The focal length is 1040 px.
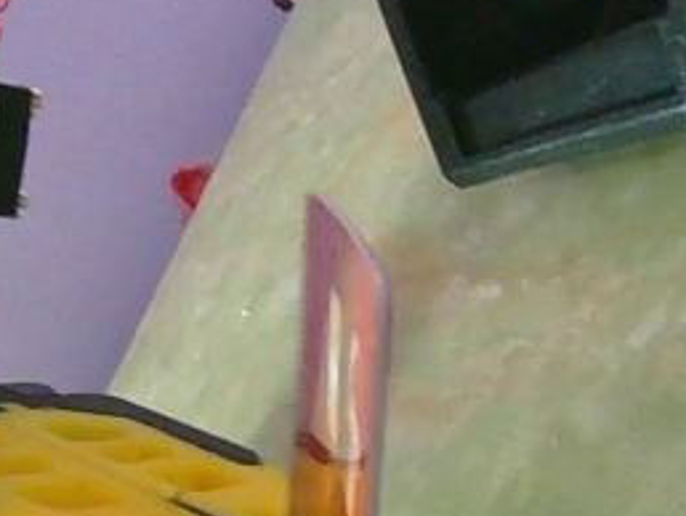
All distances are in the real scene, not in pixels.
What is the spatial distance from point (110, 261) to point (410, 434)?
47.9 cm

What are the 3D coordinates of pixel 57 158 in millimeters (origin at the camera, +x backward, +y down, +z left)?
(-768, -71, 209)

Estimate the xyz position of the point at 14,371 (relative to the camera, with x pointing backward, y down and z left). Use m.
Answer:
(-0.746, 0.083, 0.240)

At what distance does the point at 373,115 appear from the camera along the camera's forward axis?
20.59 inches

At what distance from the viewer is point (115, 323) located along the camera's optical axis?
2.559 ft

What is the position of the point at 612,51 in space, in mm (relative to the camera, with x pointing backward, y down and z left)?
(-275, -51, -68)

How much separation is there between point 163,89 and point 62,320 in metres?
0.191

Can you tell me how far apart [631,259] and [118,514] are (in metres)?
0.220

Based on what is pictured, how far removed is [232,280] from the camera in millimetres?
580

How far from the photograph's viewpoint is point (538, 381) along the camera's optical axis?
305 mm

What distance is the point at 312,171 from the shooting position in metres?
0.559

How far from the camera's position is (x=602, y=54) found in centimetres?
27.9

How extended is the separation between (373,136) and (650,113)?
0.248 m

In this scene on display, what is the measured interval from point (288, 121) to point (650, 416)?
16.02 inches

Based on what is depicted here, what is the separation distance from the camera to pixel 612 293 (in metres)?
0.298

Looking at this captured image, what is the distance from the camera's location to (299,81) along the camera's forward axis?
656 millimetres

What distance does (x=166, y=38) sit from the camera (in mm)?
806

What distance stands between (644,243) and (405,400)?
0.106 meters
